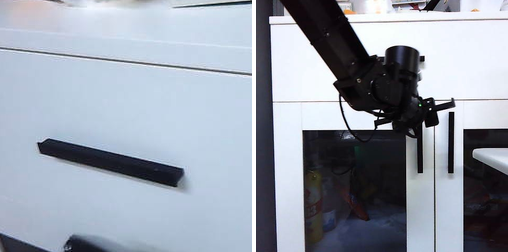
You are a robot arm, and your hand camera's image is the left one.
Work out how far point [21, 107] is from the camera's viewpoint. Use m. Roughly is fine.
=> Approximately 0.41 m
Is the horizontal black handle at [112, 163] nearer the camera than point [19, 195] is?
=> Yes
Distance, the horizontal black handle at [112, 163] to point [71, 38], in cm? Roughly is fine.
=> Approximately 11 cm
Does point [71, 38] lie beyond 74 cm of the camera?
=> No
